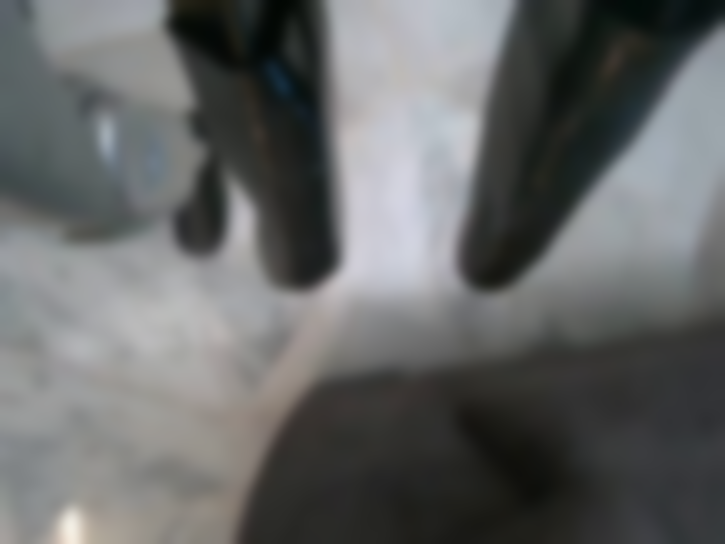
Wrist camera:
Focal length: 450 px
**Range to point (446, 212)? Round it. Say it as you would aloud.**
sixty-eight centimetres

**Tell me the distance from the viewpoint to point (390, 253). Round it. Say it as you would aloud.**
sixty-seven centimetres

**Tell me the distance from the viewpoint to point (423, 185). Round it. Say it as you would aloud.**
sixty-six centimetres

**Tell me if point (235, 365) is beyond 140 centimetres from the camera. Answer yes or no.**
no

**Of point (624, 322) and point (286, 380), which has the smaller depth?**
point (286, 380)

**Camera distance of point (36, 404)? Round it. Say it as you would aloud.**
sixty-one centimetres

